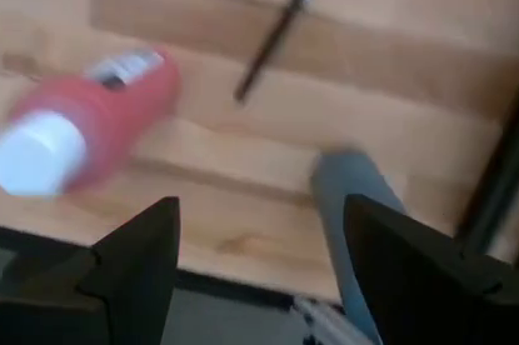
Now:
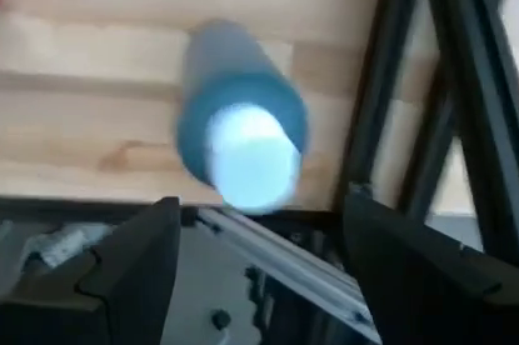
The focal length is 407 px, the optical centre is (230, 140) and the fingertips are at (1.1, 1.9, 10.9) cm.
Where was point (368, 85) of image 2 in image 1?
[475, 220]
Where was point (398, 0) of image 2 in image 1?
out of view
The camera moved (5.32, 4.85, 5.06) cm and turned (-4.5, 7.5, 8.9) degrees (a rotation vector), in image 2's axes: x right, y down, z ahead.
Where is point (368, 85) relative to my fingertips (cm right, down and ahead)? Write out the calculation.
Match in image 1: (475, 220)
Lens distortion: small
Without the rotation = (475, 220) rotated by (4.5, -7.5, -8.9) degrees = (412, 151)
Disparity in y = 151 - 85 = 66 px
Pixels from centre = 151 - 140 = 11 px
Depth = (focal length × move down - pixels from centre × move ahead) / disparity = (407 × 4.85 - 11 × 5.06) / 66 = (1973.95 - 55.66) / 66 = 1918.29 / 66 = 29.1 cm
Right of the camera = (x - centre x) × depth / focal length = (368 - 230) × 29.1 / 407 = 9.9 cm
Down from the camera = (y - centre y) × depth / focal length = (85 - 140) × 29.1 / 407 = -3.9 cm
From the fingertips = (right, down, depth) - fingertips = (9.9, -3.9, 29.1) - (1.1, 1.9, 10.9) = (8.8, -5.8, 18.2) cm
Is that point where the fingertips would close? no
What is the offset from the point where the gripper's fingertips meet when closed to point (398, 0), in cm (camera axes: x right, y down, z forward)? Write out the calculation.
Match in image 1: out of view, so can't triangulate
Depth by eye ≈ 25.7 cm
Right of the camera = (x - centre x) × depth / focal length = (398 - 230) × 25.7 / 407 = 10.6 cm
Down from the camera = (y - centre y) × depth / focal length = (0 - 140) × 25.7 / 407 = -8.8 cm
From the fingertips = (right, down, depth) - fingertips = (10.6, -8.8, 25.7) - (1.1, 1.9, 10.9) = (9.5, -10.7, 14.8) cm
Is that point where the fingertips would close? no
